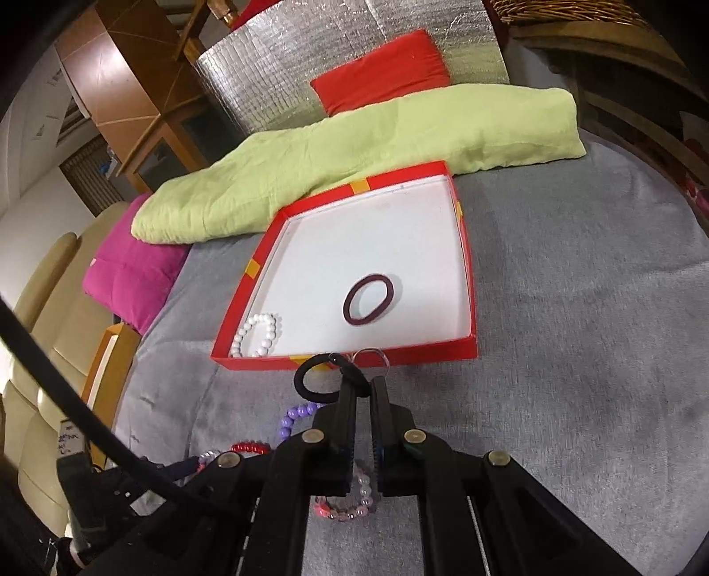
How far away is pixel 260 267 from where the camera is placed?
1.183 feet

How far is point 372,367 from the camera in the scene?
0.210m

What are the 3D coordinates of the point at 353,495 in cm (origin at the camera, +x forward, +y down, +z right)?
(15.5, 12.5, -0.4)

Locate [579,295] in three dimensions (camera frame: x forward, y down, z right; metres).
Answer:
(0.169, -0.014, 0.180)

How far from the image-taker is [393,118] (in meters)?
0.357

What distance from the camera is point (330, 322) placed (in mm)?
253

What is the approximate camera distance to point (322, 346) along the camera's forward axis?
0.241 m

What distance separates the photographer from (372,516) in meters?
0.142

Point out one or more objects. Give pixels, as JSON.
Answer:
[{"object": "black hair tie", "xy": [317, 380]}, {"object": "white bead bracelet", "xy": [259, 334]}, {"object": "dark maroon hair tie", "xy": [368, 300]}]

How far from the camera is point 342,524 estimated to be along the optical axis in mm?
145

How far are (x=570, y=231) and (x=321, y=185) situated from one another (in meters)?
0.343

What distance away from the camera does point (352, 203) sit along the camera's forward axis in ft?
1.224

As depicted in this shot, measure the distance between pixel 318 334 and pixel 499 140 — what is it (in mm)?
325

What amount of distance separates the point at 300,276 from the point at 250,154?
47.0cm

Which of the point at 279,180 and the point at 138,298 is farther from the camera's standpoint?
the point at 138,298

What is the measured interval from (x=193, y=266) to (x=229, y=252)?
0.427ft

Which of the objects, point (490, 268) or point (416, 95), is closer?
point (490, 268)
